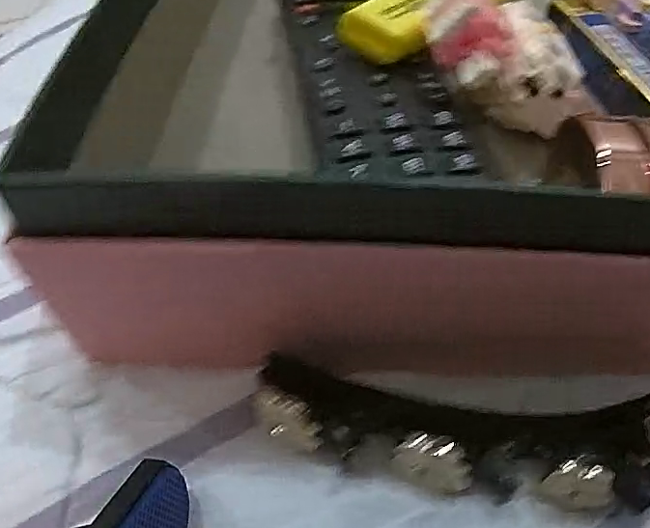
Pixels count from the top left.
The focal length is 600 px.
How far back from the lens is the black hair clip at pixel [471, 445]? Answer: About 11.2 cm from the camera.
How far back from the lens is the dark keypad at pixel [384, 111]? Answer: About 15.4 cm from the camera.
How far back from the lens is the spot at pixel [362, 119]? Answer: About 15.2 cm from the camera.
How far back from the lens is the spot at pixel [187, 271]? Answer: About 10.5 cm from the camera.
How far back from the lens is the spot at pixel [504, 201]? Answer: About 8.8 cm from the camera.
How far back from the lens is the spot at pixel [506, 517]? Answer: About 11.1 cm from the camera.
